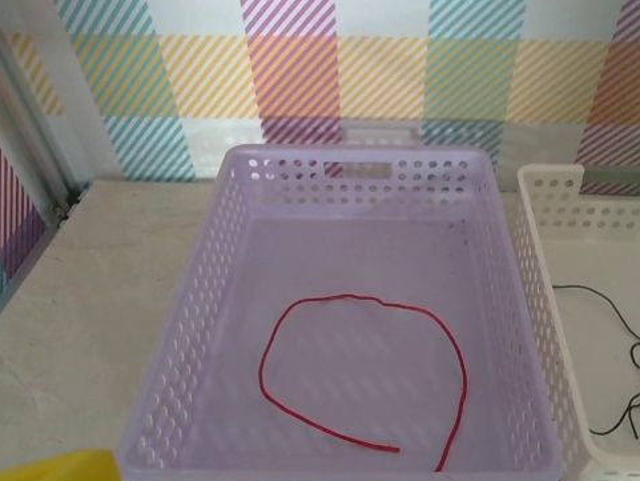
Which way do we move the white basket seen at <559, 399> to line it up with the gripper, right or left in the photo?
Left.
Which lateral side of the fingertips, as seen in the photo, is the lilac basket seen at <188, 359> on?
Left.
